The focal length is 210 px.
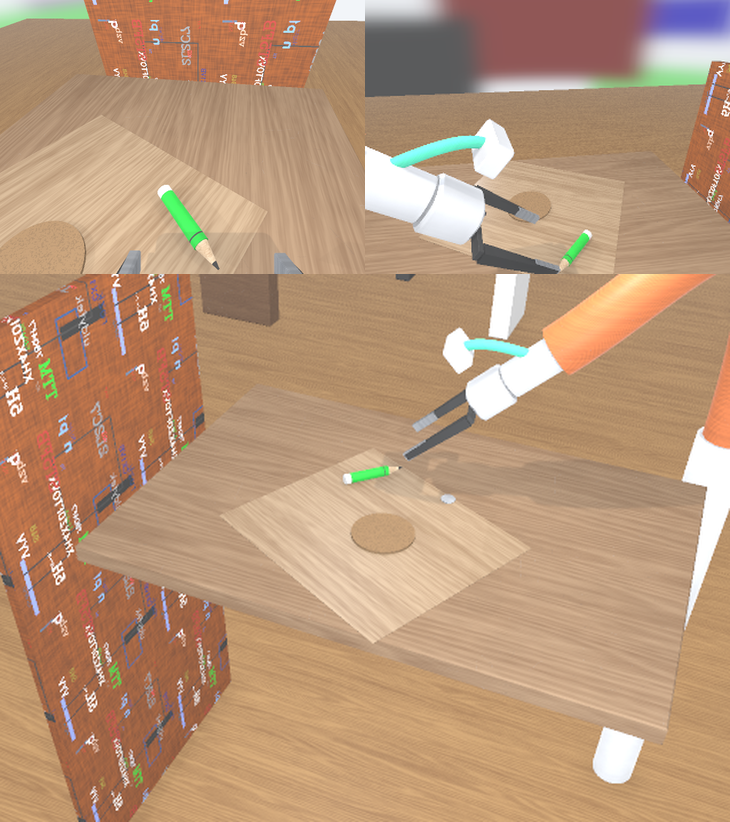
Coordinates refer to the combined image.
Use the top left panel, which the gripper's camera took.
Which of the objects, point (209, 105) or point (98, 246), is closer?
point (98, 246)

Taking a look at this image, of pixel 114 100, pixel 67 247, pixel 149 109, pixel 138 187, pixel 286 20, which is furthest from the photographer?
pixel 286 20

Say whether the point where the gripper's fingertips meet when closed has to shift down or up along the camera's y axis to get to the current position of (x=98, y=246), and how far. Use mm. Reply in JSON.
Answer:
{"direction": "down", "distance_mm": 27}

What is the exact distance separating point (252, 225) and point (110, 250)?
0.142 meters

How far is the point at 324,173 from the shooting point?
0.863 feet

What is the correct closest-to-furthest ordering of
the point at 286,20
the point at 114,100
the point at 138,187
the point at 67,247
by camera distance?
the point at 67,247
the point at 138,187
the point at 114,100
the point at 286,20

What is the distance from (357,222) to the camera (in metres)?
0.216

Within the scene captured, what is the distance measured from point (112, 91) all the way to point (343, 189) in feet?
1.350

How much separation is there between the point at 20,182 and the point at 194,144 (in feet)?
0.759

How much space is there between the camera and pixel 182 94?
0.416m

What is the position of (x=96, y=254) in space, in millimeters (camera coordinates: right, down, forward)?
(-82, 112, 204)

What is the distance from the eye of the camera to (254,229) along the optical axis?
0.215 meters

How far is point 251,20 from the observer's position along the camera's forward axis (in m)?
0.471

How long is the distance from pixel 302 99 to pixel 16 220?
453 mm

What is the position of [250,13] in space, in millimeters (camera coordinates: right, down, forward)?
(146, -267, 463)

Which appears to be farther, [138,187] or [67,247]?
[138,187]

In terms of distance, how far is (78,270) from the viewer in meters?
0.191

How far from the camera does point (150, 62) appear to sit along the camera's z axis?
1.933ft

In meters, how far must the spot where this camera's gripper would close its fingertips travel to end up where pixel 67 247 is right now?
0.146

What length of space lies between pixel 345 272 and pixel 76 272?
0.235m

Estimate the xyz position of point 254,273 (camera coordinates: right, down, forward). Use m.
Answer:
(0.063, 0.119, 0.187)

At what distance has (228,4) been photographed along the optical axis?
0.461 meters

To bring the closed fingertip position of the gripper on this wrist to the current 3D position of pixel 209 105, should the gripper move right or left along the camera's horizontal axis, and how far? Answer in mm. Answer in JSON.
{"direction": "right", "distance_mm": 32}

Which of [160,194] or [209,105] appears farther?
[209,105]

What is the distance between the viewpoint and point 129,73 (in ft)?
2.054

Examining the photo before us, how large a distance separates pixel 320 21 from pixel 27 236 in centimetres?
60.6

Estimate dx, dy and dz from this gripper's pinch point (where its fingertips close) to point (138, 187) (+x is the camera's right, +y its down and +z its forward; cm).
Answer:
(-6.9, -1.9, 12.2)
